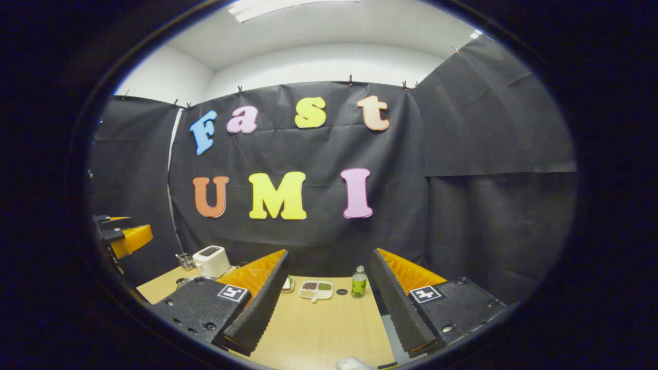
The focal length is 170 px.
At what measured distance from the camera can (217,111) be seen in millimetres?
920

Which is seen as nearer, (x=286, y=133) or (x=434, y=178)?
(x=434, y=178)

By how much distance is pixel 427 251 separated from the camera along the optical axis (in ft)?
2.754

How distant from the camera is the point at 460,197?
0.632 metres

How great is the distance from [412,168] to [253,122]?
3.554 feet

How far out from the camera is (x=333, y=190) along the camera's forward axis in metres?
0.943

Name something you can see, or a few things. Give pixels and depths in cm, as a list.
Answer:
- toaster (211, 260): 62.8 cm
- divided dish (315, 290): 66.2 cm
- green bottle (359, 282): 57.1 cm

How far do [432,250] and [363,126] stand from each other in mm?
954

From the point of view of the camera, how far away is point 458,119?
57.4 cm

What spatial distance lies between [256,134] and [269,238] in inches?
29.32

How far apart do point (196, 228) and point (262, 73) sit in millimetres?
1482

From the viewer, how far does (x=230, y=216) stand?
913mm

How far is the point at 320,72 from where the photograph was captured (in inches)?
38.66

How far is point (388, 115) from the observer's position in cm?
94.6

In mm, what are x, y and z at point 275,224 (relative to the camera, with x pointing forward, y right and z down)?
(933, -329, 242)

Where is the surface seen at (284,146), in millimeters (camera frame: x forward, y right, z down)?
(951, -281, -295)
